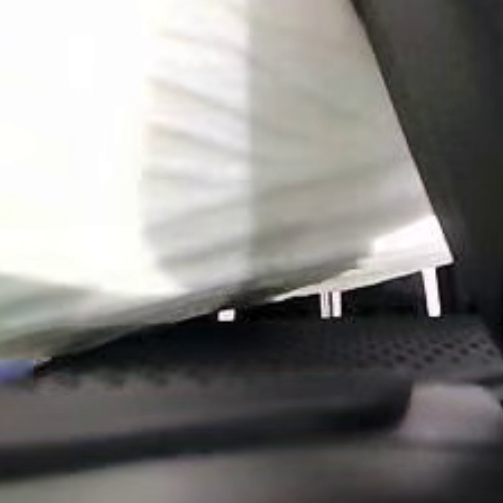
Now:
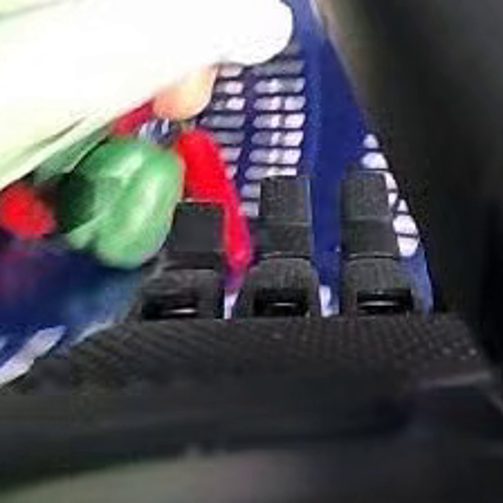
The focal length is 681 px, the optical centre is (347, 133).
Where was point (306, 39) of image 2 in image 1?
hidden
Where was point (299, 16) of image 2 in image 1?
out of view
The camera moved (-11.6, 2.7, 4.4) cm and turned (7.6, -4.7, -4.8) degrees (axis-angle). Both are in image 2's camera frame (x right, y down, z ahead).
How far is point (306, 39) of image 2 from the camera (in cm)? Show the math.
In image 1: hidden, so can't triangulate
Estimated depth ≈ 50.7 cm
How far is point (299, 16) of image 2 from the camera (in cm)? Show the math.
In image 1: out of view, so can't triangulate
Estimated depth ≈ 51.4 cm
